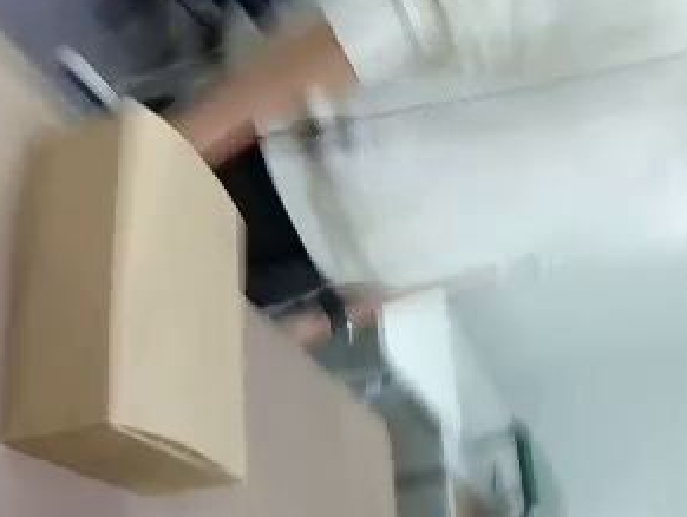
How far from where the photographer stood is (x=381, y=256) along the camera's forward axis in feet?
3.454

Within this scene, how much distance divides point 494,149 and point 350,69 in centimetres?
18.3

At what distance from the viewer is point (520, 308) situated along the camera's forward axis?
11.613ft

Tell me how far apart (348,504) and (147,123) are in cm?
64.9

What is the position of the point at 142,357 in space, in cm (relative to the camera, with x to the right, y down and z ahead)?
(-12.9, 6.1, 53.6)

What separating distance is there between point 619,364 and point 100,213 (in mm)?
3631

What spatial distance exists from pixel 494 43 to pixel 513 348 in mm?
3012

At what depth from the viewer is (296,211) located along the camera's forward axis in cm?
102.7

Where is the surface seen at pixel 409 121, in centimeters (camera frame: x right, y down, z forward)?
(7.2, -15.3, 94.2)

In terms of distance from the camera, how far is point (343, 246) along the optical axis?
1.046 m

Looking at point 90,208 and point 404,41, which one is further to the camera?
point 404,41

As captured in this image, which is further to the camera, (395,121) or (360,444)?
(360,444)

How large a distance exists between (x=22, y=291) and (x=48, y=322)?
1.61 inches

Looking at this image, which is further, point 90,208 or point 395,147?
point 395,147

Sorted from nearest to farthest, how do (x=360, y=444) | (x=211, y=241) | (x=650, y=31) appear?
(x=211, y=241) → (x=650, y=31) → (x=360, y=444)

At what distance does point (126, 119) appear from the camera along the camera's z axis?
596 mm

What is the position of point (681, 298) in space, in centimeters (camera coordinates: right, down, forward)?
(143.3, 14.5, 345.2)

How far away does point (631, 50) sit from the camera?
2.858 ft

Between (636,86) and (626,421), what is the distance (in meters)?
3.128

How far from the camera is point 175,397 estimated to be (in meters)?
0.563

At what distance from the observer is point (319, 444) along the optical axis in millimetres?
1039

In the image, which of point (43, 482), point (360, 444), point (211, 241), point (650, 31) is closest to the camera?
point (43, 482)

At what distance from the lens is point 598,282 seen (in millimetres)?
3376
